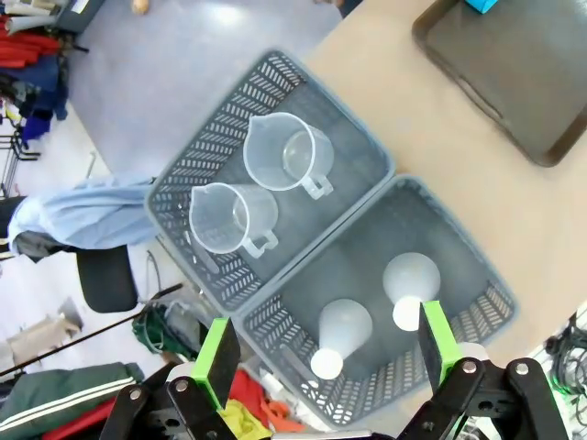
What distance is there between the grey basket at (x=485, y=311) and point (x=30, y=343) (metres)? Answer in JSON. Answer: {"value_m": 2.860}
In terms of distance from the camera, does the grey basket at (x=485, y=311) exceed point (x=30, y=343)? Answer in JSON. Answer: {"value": false}
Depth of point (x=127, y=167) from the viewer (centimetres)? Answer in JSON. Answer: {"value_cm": 180.7}
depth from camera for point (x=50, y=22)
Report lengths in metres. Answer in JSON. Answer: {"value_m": 1.598}
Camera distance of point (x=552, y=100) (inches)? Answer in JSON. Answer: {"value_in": 14.3}
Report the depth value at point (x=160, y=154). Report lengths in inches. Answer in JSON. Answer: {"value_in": 67.3}
